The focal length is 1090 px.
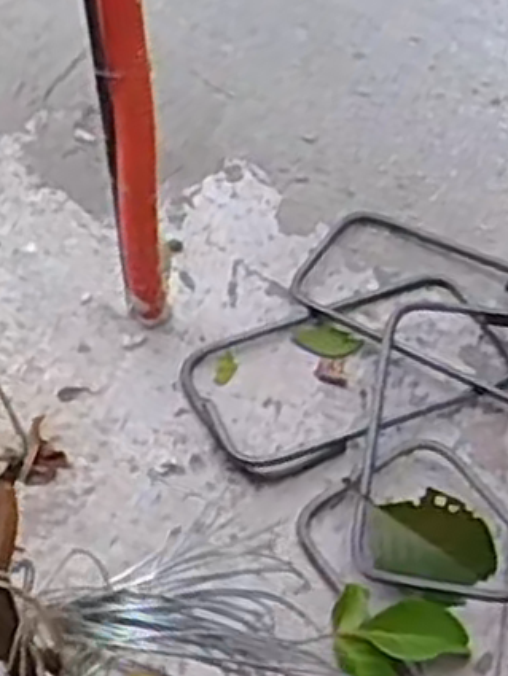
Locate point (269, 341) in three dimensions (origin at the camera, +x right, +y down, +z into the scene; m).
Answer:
(0.016, 0.003, 1.042)

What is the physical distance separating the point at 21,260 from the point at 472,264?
45.2cm

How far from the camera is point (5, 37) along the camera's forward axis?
133.6 cm

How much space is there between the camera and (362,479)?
3.092 ft

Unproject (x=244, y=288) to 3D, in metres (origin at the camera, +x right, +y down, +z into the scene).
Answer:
(-0.009, -0.049, 1.093)

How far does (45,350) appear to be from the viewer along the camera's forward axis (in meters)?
1.037

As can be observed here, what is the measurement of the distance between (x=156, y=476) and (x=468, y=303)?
1.169ft

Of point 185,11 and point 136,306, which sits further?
point 185,11

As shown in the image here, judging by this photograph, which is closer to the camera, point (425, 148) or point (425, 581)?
point (425, 581)

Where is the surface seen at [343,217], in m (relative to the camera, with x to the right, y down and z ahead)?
(0.094, -0.127, 1.150)

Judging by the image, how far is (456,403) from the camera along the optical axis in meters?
1.000

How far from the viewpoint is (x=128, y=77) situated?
0.845 meters

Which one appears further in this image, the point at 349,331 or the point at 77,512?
the point at 349,331

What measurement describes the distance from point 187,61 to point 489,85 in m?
0.361

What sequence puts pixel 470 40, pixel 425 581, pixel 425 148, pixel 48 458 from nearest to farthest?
pixel 425 581 < pixel 48 458 < pixel 425 148 < pixel 470 40

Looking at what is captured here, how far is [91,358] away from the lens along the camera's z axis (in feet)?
3.377

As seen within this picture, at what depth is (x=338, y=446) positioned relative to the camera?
37.49 inches

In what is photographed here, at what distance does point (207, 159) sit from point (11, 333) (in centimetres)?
31.5

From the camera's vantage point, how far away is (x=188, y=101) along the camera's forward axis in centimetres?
126.4

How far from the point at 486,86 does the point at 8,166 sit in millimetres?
564

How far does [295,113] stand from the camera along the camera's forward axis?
1.264 m

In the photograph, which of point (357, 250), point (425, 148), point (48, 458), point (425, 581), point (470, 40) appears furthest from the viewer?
point (470, 40)

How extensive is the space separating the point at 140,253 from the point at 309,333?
7.43 inches
